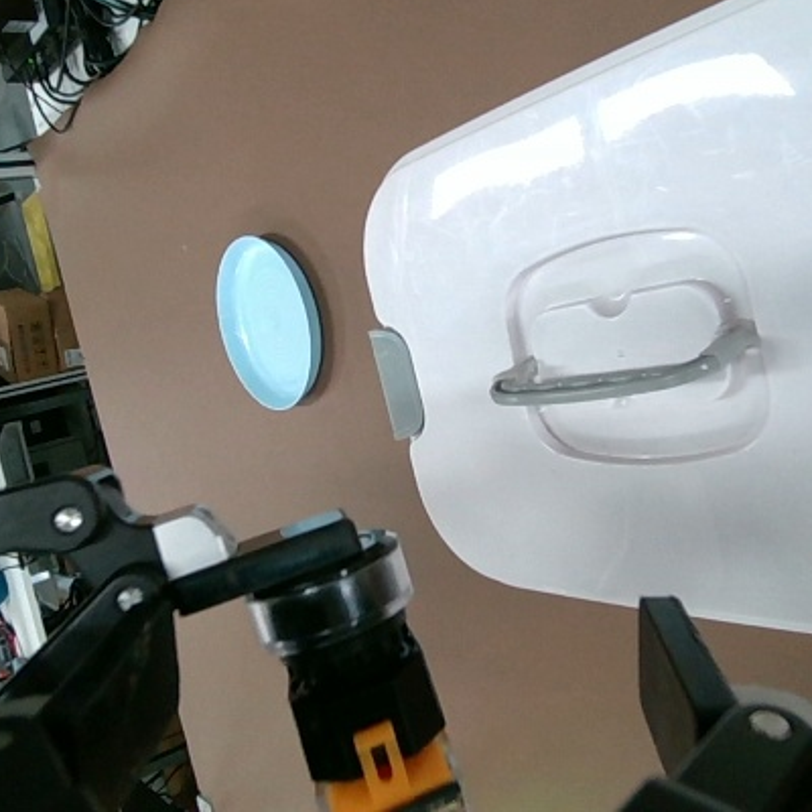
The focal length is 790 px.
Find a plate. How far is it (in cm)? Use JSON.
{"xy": [266, 309], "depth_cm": 82.5}
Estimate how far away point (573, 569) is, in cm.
38.2
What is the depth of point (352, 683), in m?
0.17
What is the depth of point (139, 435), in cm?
120.7
